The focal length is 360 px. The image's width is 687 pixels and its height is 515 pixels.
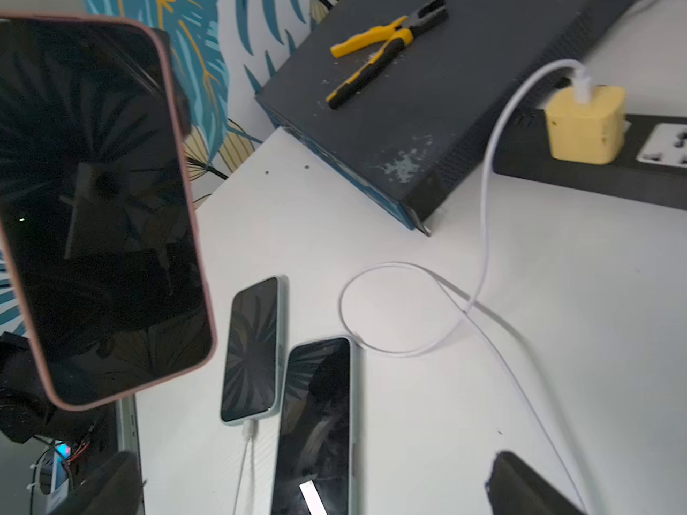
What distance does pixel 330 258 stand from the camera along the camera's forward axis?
1.345 ft

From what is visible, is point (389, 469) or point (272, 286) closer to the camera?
point (389, 469)

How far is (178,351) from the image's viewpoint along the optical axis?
0.545 feet

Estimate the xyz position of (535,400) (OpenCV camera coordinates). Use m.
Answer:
(0.126, 0.089, 0.251)

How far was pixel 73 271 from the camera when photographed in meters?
0.140

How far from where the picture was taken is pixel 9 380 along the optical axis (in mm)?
345

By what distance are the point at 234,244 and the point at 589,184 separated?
412 mm

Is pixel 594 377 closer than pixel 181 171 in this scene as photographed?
No

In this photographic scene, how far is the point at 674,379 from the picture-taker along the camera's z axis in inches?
8.93

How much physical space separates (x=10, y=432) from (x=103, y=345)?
368 mm

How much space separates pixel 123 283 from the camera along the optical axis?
5.93 inches

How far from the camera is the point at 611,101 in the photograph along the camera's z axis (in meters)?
0.256

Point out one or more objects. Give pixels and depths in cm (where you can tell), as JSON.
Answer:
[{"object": "white charging cable", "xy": [483, 214]}, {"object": "yellow charger", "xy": [586, 126], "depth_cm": 26.7}]

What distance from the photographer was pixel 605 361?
0.246 meters

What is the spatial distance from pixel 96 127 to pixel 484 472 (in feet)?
0.923

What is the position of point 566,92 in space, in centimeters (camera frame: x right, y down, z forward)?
(16.0, -11.1, 28.0)

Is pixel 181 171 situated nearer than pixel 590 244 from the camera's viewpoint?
Yes

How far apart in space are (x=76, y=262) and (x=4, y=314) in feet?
2.345
